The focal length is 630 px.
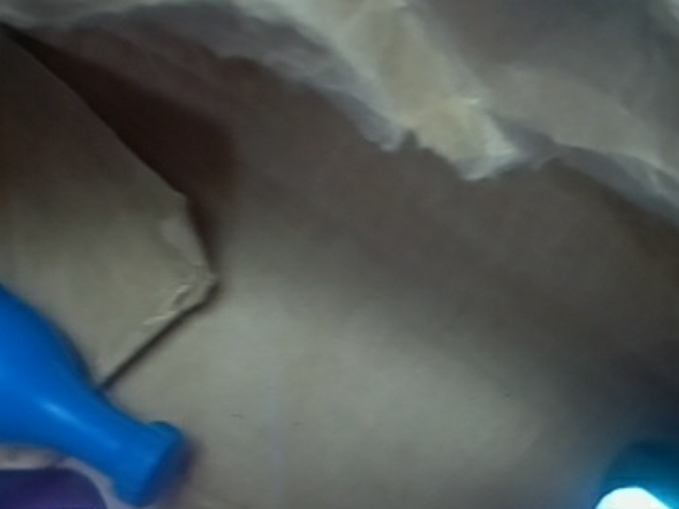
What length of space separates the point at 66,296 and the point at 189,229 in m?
0.04

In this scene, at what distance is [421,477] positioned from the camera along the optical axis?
0.14 metres

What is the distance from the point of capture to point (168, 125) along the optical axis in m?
0.16

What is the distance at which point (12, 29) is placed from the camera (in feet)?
0.53

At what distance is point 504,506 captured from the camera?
134mm

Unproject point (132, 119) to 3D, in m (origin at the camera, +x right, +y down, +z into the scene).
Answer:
(-0.052, -0.034, 0.157)

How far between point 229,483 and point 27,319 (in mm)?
58

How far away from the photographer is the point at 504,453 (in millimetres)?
136

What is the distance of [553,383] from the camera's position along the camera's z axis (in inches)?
5.36

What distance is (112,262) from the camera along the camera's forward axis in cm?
15.0

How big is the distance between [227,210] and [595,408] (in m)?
0.10

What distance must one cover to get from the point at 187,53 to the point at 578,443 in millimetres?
129

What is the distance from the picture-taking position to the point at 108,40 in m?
0.16

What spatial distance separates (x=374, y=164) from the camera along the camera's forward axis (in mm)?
142

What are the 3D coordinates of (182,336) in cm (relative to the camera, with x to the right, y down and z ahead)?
(-3.8, 2.0, 14.8)

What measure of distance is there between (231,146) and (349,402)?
68 millimetres

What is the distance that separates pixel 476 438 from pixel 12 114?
0.470 feet

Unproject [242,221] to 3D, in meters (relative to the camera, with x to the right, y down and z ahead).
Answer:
(-0.024, -0.008, 0.152)
